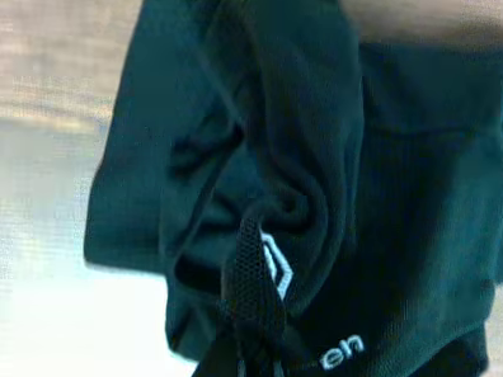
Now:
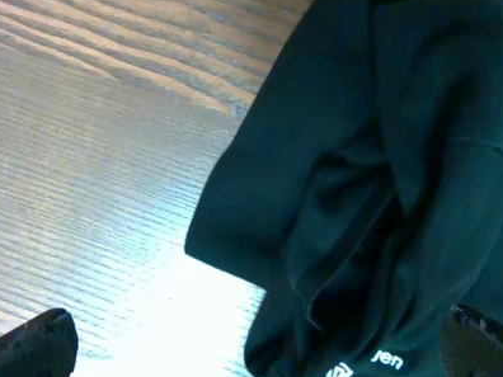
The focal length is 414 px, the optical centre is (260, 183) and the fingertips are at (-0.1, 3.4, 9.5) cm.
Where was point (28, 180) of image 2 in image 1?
out of view
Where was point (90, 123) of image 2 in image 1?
out of view
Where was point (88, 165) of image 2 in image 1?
out of view
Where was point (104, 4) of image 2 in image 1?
out of view
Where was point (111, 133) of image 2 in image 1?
out of view
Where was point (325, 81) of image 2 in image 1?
[171, 78]
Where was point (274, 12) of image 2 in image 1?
[109, 26]
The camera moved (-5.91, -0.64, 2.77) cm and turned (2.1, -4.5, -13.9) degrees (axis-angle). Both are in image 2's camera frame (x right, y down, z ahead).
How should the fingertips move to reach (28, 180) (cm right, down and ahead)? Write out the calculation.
In image 1: out of view, so can't triangulate
Estimated depth ≈ 26.9 cm
Right of the camera = (x - centre x) * depth / focal length = (28 - 260) * 26.9 / 414 = -15.1 cm
Down from the camera = (y - centre y) * depth / focal length = (180 - 183) * 26.9 / 414 = -0.2 cm
Offset = (right, down, depth) - fingertips = (-15.1, -0.2, 26.9) - (-0.1, 3.4, 9.5) = (-15.0, -3.6, 17.4) cm
Between the fingers? no
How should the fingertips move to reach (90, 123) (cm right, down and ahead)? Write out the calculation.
In image 1: out of view, so can't triangulate
Estimated depth ≈ 26.2 cm
Right of the camera = (x - centre x) * depth / focal length = (90 - 260) * 26.2 / 414 = -10.8 cm
Down from the camera = (y - centre y) * depth / focal length = (123 - 183) * 26.2 / 414 = -3.8 cm
Offset = (right, down, depth) - fingertips = (-10.8, -3.8, 26.2) - (-0.1, 3.4, 9.5) = (-10.7, -7.2, 16.7) cm
Between the fingers? no
